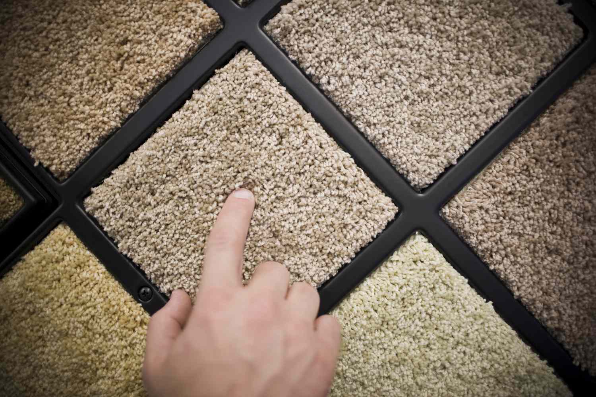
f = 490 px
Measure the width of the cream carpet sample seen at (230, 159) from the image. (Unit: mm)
About 133 millimetres.

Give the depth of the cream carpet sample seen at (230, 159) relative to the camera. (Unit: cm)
About 28.7 centimetres.

